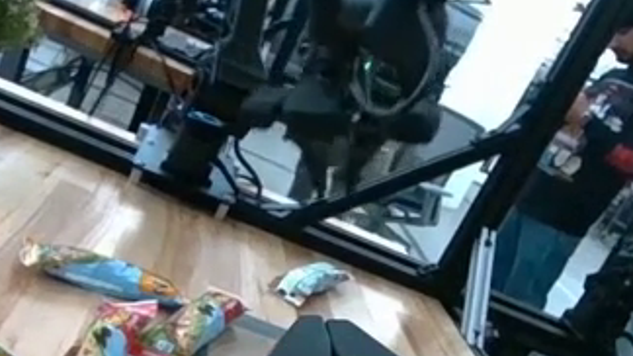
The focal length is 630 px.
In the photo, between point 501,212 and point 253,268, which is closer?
point 253,268

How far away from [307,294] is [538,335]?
38.2cm

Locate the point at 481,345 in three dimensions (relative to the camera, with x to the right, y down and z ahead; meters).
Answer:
(0.189, 0.193, 0.724)

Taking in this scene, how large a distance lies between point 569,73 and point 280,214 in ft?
1.22

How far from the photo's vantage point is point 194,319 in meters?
0.45

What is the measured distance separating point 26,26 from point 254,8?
244 millimetres

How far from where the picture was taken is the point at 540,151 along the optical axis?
31.17 inches

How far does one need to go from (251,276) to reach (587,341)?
20.11 inches

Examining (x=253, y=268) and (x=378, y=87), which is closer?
(x=378, y=87)

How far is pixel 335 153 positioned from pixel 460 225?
0.29m

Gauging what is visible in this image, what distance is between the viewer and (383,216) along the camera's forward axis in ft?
2.76

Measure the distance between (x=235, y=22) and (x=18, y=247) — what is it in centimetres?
35.4

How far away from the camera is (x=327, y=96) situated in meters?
0.55

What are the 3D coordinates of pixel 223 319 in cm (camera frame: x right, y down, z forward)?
(-7.2, 11.0, 48.1)

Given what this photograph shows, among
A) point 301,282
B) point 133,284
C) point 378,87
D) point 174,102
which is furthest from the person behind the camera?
point 174,102

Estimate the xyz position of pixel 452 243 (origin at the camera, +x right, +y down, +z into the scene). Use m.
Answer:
(0.171, 0.084, 0.810)

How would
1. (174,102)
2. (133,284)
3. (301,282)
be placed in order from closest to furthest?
(133,284)
(301,282)
(174,102)

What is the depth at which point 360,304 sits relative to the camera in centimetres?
68.3

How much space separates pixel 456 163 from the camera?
79.2 cm

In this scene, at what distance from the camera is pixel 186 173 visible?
72.2 centimetres

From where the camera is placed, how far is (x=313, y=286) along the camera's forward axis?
639mm

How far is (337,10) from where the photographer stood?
541 millimetres

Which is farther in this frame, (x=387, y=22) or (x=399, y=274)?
(x=399, y=274)
